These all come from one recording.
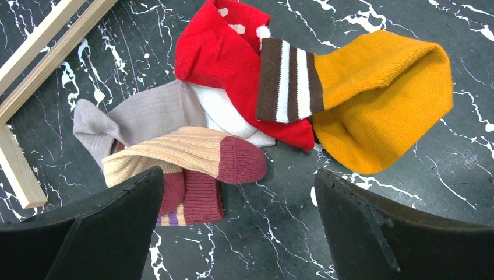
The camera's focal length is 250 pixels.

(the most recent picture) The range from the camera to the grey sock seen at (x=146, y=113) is 28.0cm.
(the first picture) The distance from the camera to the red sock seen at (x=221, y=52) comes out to 21.6cm.
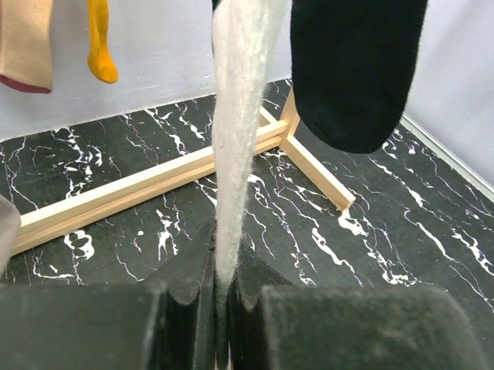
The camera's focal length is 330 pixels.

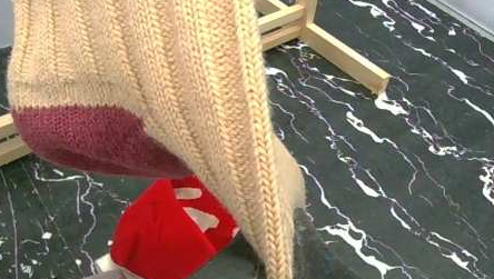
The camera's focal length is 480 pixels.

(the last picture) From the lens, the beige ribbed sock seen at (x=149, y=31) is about 9.6cm away.
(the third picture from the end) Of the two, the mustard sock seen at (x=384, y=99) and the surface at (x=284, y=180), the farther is the surface at (x=284, y=180).
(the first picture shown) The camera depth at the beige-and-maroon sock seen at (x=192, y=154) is 20.1cm.
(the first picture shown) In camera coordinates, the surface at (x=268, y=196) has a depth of 24.8cm.
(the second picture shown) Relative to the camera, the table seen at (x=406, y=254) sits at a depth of 41.6cm.
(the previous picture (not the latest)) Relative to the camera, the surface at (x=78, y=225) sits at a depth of 34.0cm.
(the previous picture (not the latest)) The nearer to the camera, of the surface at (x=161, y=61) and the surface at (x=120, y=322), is the surface at (x=120, y=322).
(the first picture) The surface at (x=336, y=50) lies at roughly 24.3cm from the camera.
